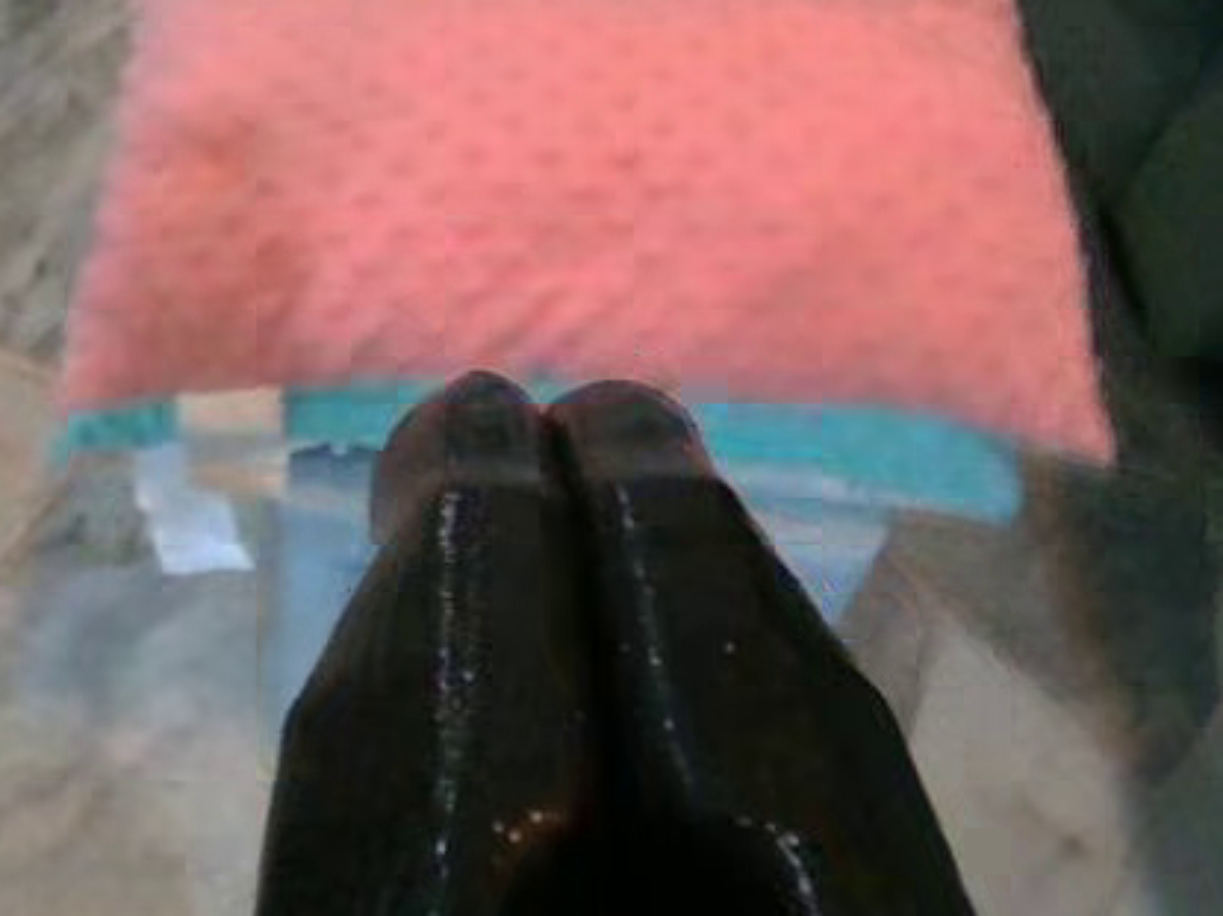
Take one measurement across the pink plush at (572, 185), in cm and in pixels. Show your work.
Physical span ≈ 40.8 cm
Edge pixels: (112, 163), (1068, 210)
Span in the image = √((1068 − 112)² + (210 − 163)²) = 957 px
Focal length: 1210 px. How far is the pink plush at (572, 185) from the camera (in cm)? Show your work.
Depth = focal length × physical span / span in the image = 1210 × 40.8 / 957 = 51.6 cm
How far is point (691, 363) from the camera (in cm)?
48.4
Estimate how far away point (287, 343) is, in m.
0.494
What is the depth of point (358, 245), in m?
0.488
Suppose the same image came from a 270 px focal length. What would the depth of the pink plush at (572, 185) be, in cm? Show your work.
Depth = focal length × physical span / span in the image = 270 × 40.8 / 957 = 11.5 cm
